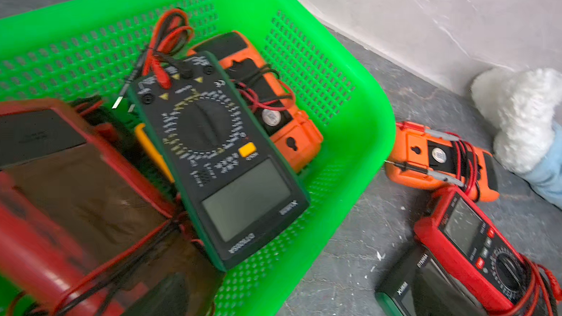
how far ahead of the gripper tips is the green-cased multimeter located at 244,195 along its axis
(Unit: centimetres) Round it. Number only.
9
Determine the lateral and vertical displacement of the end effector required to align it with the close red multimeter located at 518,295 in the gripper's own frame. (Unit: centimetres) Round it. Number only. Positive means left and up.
[-25, -17]
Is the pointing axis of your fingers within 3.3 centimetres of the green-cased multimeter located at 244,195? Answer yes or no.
No.
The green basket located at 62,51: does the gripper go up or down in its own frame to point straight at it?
up
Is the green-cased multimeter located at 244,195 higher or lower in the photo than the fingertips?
Higher.
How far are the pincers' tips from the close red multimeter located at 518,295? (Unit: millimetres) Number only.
319
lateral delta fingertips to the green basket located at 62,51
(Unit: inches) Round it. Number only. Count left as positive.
8
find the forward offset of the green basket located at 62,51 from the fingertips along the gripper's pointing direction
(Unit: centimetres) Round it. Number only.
14
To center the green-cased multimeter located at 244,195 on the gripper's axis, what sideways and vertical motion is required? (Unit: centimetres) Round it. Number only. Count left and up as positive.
[4, -3]
